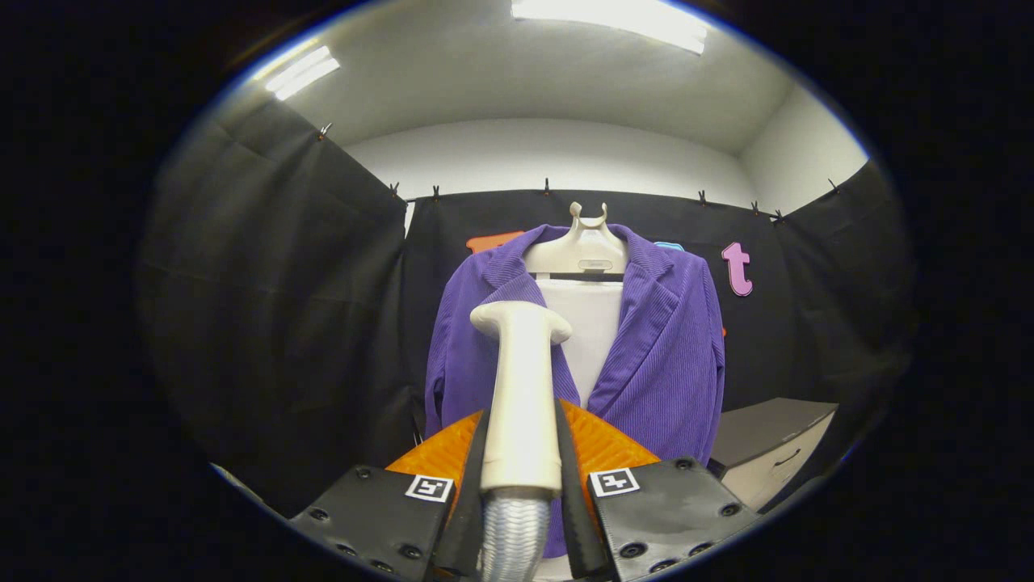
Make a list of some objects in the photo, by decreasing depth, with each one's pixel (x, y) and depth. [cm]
1. white clothes hanger: [589, 246], 38.9 cm
2. white shirt: [591, 309], 34.7 cm
3. purple corduroy jacket: [660, 381], 30.0 cm

